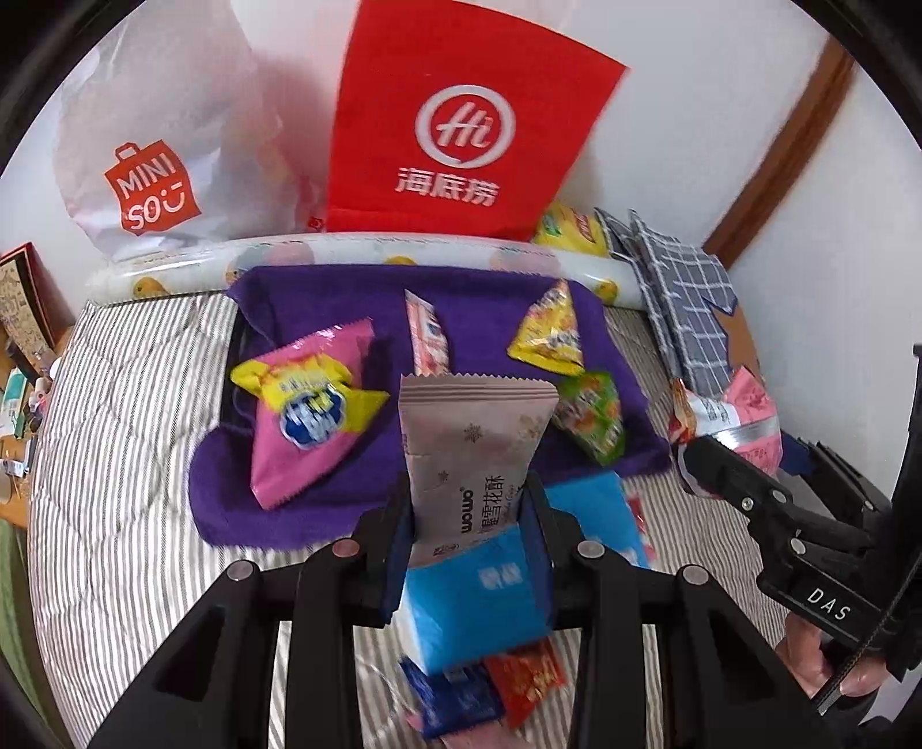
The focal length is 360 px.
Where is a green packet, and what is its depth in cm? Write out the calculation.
Location: (587, 412)
Edges: (580, 373), (592, 457)
Apparent size = sqrt((592 - 580)^2 + (457 - 373)^2) = 85 px
True size ≈ 6.6 cm
Depth = focal length * true size / apparent size = 360 * 6.6 / 85 = 28.0 cm
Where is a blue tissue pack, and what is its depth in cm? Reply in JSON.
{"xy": [468, 606], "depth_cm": 15.1}
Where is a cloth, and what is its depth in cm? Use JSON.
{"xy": [482, 307], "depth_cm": 33.7}
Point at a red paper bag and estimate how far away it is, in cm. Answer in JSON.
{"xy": [468, 110], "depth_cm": 23.1}
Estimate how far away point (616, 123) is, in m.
0.350
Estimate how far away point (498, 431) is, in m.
0.101
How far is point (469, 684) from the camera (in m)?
0.150
